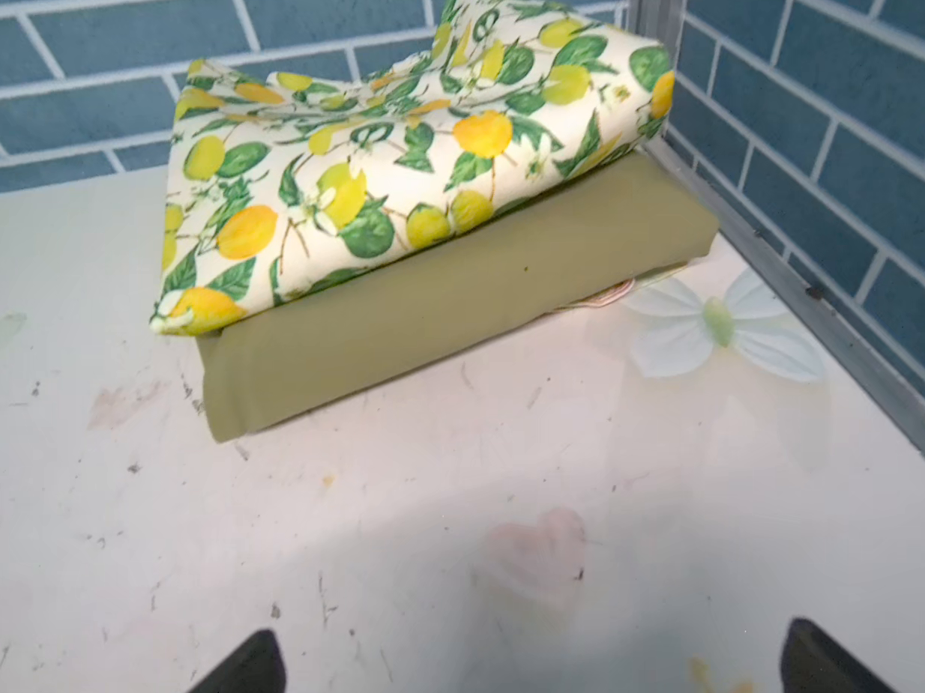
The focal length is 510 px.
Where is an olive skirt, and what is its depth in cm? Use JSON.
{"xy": [417, 327], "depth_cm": 20.7}
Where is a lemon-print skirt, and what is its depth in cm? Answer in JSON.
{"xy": [385, 156], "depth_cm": 20.5}
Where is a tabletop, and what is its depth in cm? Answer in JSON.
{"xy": [338, 552], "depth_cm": 18.1}
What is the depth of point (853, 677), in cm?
8.2
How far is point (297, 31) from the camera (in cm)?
36.3
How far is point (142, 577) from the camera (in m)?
0.18
